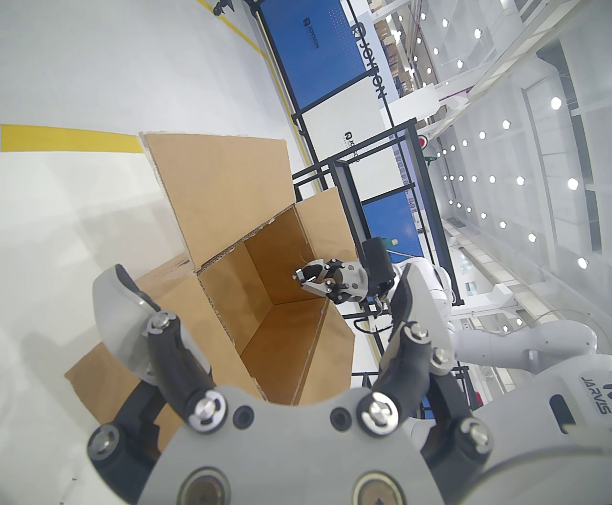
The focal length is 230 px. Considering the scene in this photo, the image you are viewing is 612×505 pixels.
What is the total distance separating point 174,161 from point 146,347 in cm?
16.4

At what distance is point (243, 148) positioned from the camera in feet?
0.93

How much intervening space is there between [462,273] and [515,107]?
3.47 m

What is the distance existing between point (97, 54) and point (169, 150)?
4.720ft

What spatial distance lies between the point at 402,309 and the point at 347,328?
0.47 m

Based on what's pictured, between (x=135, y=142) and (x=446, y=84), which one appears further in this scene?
(x=446, y=84)

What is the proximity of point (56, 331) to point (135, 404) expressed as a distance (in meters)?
0.26

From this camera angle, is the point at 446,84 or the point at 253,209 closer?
the point at 253,209

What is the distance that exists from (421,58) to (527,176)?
9.784 feet

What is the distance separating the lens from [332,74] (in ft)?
8.92

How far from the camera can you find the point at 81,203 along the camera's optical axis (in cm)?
27.9

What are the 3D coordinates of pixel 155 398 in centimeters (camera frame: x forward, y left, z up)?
(7.9, 4.9, -5.0)

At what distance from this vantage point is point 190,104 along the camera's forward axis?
1452 millimetres

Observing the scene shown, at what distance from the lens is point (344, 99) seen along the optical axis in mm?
2748

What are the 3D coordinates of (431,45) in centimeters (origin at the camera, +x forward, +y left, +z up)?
(404.8, -265.0, 404.6)

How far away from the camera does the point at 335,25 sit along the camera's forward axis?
2.52m

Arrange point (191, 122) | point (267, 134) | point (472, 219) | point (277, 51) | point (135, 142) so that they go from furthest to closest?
point (472, 219), point (277, 51), point (267, 134), point (191, 122), point (135, 142)

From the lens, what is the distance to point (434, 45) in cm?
401.9

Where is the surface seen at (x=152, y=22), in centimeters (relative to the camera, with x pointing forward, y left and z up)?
(130.7, 88.5, 147.8)

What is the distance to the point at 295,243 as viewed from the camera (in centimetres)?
50.5

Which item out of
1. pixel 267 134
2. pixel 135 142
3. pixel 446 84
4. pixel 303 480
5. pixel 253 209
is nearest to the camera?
pixel 303 480

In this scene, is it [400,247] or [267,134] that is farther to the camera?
[400,247]

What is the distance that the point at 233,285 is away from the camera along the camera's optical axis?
471 mm
